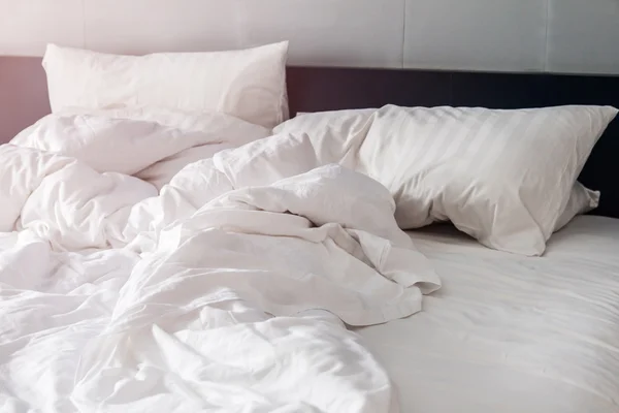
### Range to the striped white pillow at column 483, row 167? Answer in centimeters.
278.0 centimeters

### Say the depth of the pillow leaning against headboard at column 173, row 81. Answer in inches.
133.3 inches

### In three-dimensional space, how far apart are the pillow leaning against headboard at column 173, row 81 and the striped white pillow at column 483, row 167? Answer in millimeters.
1046 millimeters

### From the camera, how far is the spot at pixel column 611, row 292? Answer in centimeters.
251.0 centimeters

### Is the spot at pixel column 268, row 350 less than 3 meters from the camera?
Yes

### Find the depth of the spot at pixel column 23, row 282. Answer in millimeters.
2534 millimeters

